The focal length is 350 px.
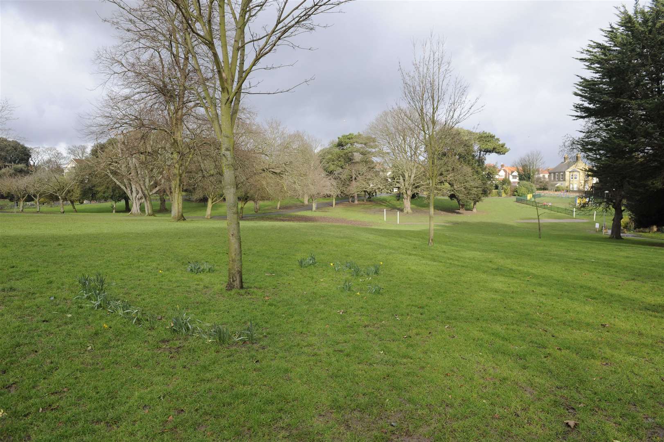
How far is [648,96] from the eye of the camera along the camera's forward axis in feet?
70.6

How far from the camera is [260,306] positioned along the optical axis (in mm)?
7004

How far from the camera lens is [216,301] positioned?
700cm

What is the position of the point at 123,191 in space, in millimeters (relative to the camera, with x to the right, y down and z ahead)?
(-30712, -4306, 51625)

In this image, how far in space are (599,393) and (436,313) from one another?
9.99 ft

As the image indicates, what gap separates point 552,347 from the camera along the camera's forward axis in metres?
5.62

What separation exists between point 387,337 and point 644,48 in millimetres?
26552

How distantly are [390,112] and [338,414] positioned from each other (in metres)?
52.2

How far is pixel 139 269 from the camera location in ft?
28.1

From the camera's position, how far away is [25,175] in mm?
50625

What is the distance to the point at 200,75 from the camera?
25.5ft

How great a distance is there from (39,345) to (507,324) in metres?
7.42

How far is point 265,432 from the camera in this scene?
3.47 metres

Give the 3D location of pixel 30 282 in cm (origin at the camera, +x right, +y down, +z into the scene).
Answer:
(-571, 116, 664)

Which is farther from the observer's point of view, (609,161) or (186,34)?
(609,161)

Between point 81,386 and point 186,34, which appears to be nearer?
point 81,386

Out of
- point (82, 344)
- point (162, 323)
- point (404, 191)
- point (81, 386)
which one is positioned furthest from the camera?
point (404, 191)

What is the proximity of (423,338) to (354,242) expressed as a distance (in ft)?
30.8

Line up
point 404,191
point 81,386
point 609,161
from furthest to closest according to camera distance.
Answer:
point 404,191 → point 609,161 → point 81,386

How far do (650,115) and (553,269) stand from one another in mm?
15757

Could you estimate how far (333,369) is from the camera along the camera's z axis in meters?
4.73

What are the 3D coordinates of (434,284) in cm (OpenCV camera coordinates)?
(275, 170, 938)
